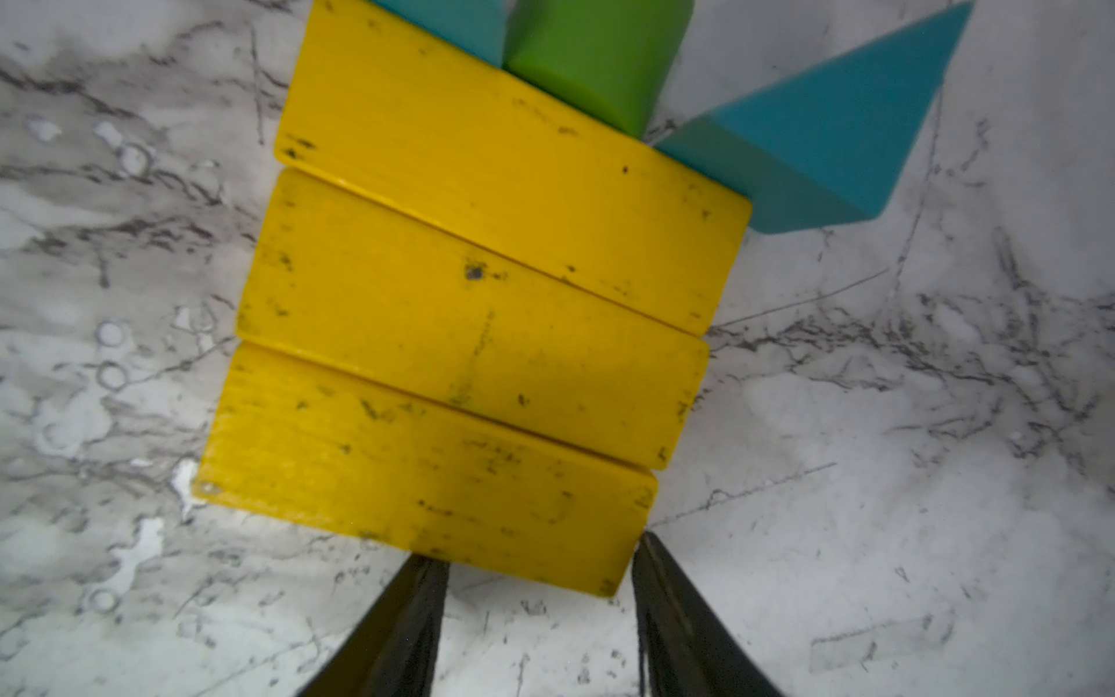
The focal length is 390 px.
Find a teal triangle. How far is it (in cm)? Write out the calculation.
Location: (810, 143)
Opposite edges: (811, 68), (874, 216)
Size in pixels = sqrt((874 - 811)^2 + (216 - 68)^2) = 161 px
Physical size: about 2.7 cm
Depth = focal length * physical size / size in pixels = 390 * 2.7 / 161 = 6.5 cm
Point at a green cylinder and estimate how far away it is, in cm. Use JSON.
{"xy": [594, 51], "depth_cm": 7.2}
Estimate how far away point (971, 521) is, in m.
0.13
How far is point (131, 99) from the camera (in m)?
0.07
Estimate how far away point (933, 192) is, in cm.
10.9
